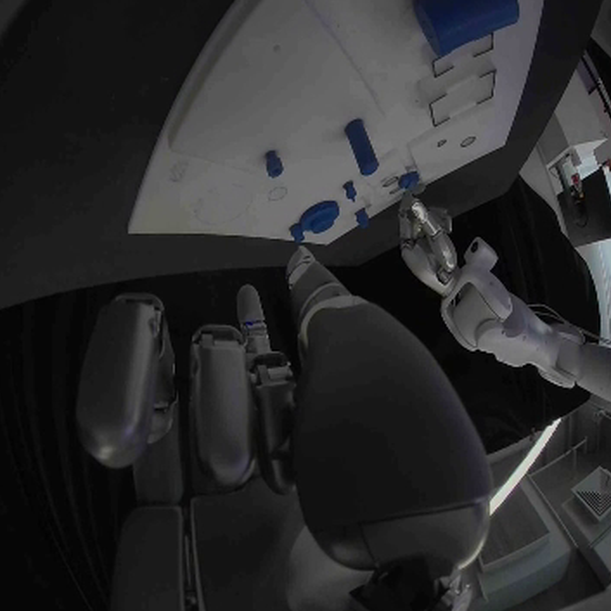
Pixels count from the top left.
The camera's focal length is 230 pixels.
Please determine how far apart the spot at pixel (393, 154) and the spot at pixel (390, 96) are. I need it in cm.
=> 9.2 cm
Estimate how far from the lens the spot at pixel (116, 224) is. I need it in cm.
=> 18.0 cm
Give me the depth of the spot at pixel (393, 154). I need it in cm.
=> 25.3 cm
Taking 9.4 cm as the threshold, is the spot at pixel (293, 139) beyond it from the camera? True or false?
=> true
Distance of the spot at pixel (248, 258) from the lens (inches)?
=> 16.6 in
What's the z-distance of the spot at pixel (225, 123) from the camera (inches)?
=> 5.2 in
